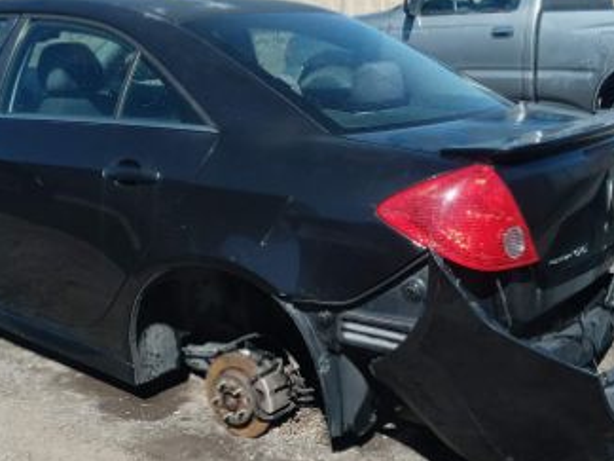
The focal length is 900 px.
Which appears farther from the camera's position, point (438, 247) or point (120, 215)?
point (120, 215)

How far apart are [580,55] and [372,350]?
5226 millimetres

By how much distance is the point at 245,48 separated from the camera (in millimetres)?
3374

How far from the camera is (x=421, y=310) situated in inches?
104

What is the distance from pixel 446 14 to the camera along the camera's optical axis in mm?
8029

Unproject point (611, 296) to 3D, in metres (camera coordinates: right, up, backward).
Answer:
(1.14, -0.25, -3.39)

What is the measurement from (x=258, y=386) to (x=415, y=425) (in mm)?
586

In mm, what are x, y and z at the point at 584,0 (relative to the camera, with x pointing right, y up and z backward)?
(2403, 1984, -7938)

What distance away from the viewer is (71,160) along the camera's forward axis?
11.3 feet

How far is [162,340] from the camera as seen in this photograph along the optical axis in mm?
3524

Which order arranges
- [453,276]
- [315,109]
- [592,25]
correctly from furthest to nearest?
[592,25], [315,109], [453,276]

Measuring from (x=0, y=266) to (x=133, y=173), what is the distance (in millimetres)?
975

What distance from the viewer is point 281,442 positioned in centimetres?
342

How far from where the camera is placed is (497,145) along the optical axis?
269cm

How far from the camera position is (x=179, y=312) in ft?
11.4

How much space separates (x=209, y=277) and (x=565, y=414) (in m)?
1.33

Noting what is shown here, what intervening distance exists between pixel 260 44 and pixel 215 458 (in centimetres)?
156

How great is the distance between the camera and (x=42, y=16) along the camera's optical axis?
377 centimetres

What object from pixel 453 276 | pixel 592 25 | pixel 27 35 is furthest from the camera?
pixel 592 25

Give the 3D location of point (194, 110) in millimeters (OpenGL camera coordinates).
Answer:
(-400, 422, -3202)

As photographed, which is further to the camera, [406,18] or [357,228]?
[406,18]

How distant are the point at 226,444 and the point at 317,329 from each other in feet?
2.74

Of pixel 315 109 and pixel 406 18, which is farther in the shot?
pixel 406 18
